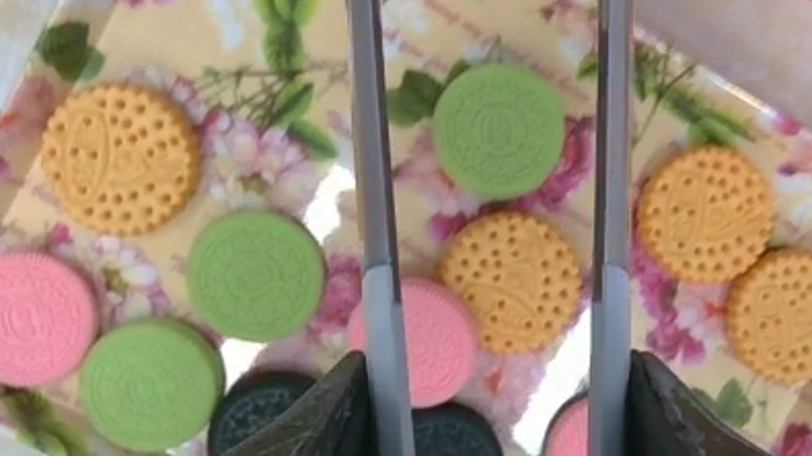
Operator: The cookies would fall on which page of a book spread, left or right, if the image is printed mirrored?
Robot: right
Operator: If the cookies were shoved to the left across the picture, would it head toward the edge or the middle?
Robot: the edge
